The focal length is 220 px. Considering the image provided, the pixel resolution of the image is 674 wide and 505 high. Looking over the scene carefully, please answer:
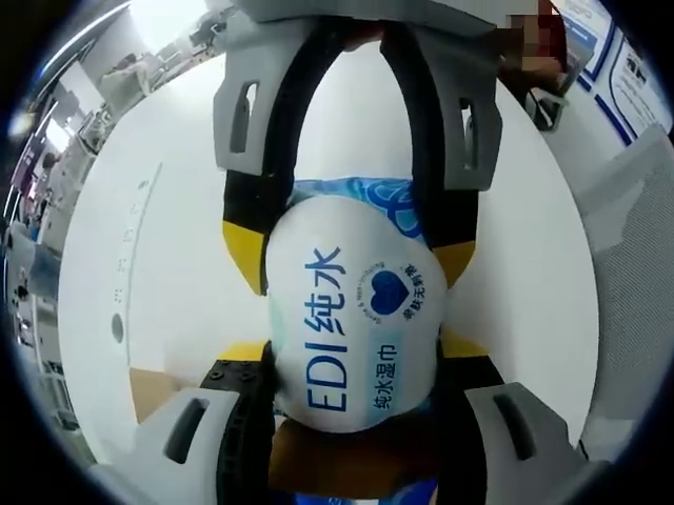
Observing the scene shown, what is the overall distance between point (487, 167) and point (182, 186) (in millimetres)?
290

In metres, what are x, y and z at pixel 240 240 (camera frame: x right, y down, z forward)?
(-0.045, -0.002, 0.087)

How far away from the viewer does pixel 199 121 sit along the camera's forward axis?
25.3cm

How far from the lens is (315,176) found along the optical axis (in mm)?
194

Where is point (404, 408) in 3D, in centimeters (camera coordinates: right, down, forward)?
(2.5, 7.2, 7.6)

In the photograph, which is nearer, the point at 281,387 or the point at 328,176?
the point at 281,387

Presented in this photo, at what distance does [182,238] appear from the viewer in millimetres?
186

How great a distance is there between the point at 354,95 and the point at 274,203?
0.755 ft

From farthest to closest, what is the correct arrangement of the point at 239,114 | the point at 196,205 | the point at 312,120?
the point at 312,120 → the point at 196,205 → the point at 239,114

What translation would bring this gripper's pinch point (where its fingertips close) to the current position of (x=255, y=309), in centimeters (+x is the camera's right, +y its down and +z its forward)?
(-6.8, 0.0, 3.4)

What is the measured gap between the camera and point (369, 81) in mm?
243

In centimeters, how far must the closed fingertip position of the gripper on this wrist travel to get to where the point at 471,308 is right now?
10.0

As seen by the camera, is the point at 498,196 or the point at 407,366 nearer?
the point at 407,366

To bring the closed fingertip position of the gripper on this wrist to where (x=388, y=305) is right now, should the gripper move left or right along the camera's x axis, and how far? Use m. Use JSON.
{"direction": "right", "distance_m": 0.018}

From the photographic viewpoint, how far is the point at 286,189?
0.088 meters

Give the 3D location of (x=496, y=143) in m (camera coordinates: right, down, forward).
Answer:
(0.054, -0.037, 0.062)

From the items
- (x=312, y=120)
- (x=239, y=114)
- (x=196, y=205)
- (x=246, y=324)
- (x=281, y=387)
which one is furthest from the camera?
(x=312, y=120)

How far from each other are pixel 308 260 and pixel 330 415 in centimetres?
7.1

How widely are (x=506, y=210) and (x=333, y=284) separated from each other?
18.2 centimetres

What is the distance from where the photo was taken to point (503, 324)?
0.139m

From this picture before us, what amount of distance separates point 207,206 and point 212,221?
2.1 cm

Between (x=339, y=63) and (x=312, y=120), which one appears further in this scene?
(x=339, y=63)

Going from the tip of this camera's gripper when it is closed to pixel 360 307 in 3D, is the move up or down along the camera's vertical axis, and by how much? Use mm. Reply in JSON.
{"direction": "up", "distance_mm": 26}

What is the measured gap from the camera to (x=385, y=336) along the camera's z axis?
81mm

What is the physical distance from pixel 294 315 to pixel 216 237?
0.464ft

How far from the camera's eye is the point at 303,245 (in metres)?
0.088

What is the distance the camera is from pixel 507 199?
0.173m
